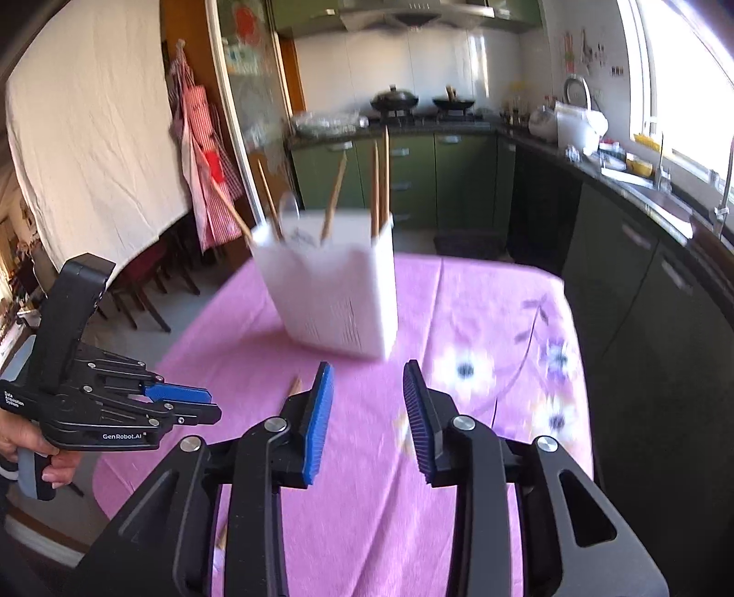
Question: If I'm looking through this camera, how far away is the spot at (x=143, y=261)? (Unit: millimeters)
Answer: 1331 mm

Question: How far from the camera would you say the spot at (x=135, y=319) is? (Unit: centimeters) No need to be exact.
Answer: 169 cm

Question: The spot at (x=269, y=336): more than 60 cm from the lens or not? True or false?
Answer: False

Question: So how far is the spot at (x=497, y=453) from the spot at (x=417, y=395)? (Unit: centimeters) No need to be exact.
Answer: 4 cm

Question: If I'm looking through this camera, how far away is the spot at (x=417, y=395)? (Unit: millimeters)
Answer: 96 mm

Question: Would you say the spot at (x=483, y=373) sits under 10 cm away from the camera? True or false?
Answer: False

